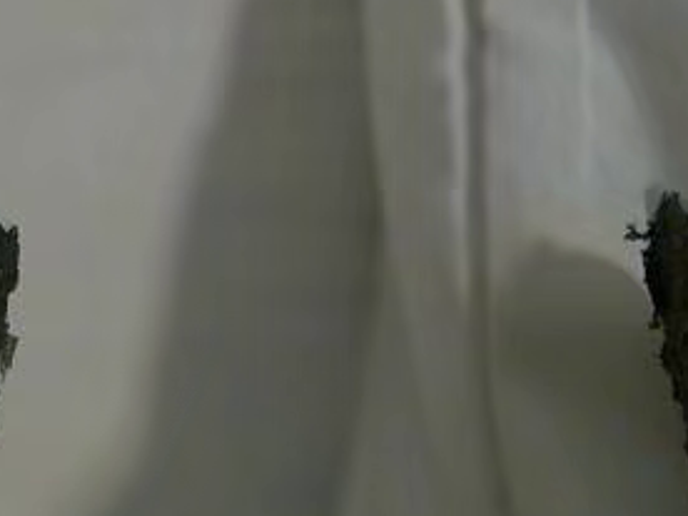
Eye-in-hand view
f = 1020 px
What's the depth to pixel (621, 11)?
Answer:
0.135m.
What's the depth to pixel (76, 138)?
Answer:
0.232m.
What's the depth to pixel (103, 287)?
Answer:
0.213m.
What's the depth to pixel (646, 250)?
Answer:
0.110m.
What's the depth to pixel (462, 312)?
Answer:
0.126m.
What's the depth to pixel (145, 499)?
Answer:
0.190m.
